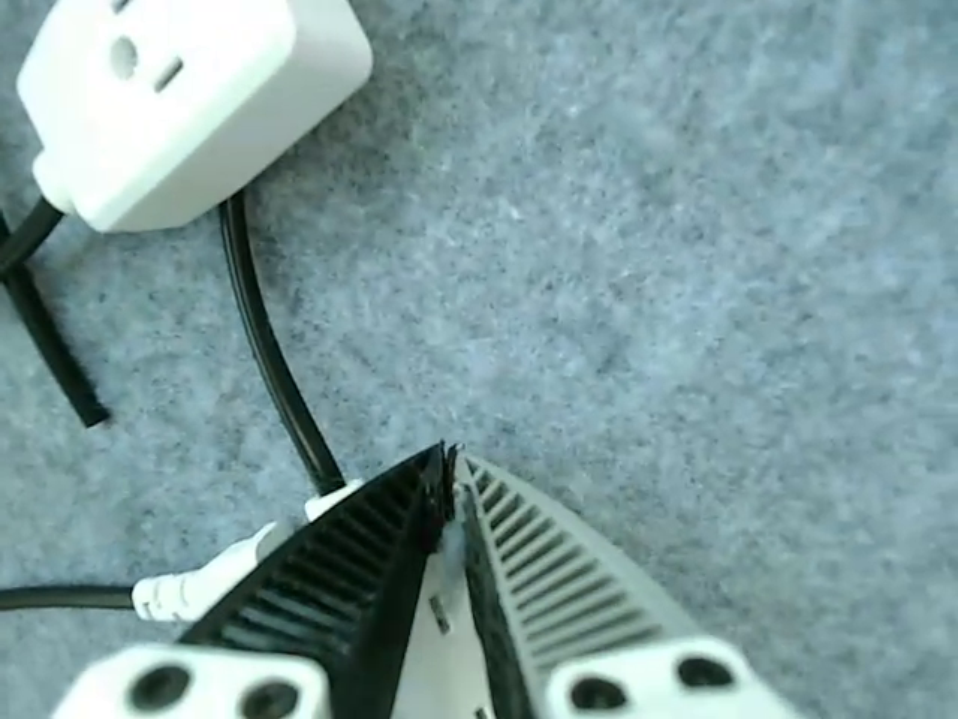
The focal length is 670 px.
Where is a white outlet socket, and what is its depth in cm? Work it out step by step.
Position in the image: (180, 89)
Edge pixels: (29, 116), (325, 116)
Span in the image = 325 - 29 = 296 px
Actual span: about 4.3 cm
Distance = focal length * actual span / span in the image = 670 * 4.3 / 296 = 9.7 cm
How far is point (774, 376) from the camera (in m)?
0.11
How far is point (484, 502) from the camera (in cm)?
11.1
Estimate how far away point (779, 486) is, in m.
0.12
